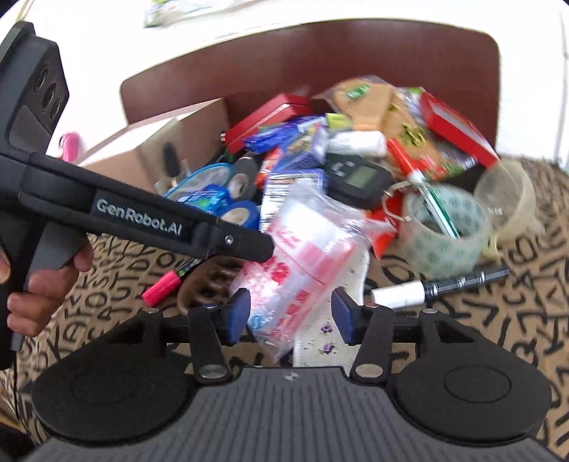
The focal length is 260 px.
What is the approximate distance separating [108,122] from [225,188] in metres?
0.646

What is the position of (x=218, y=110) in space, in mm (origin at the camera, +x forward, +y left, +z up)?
(476, 144, 236)

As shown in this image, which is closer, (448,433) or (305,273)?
(448,433)

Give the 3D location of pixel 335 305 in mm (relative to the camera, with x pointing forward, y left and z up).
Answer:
(117, -20, -35)

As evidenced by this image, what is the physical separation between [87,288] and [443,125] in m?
0.475

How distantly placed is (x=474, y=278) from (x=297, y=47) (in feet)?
1.492

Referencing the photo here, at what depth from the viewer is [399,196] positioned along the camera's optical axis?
0.802ft

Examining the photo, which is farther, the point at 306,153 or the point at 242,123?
the point at 242,123

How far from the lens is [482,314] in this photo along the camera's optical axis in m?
0.172

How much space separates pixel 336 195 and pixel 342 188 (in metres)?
0.011

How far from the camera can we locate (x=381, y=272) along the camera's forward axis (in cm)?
22.9

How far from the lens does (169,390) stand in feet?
0.151

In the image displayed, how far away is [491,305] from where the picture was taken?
0.578 ft

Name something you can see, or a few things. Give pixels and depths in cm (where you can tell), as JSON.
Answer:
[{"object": "clear tape roll", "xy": [441, 256]}, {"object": "black marker", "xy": [444, 284], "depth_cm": 19.1}, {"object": "letter-printed cloth", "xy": [497, 320], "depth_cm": 16.3}, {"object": "pink marker", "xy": [161, 285], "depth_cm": 24.7}]

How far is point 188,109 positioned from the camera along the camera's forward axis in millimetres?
509

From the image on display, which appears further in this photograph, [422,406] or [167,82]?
[167,82]

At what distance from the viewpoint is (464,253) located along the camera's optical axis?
0.633 feet

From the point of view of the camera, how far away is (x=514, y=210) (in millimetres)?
183
